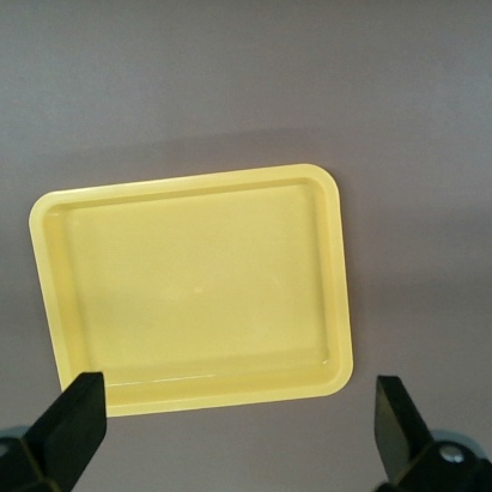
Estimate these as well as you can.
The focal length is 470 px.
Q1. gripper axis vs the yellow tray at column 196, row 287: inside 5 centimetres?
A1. no

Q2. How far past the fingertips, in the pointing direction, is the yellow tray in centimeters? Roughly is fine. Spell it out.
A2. thirty-six centimetres

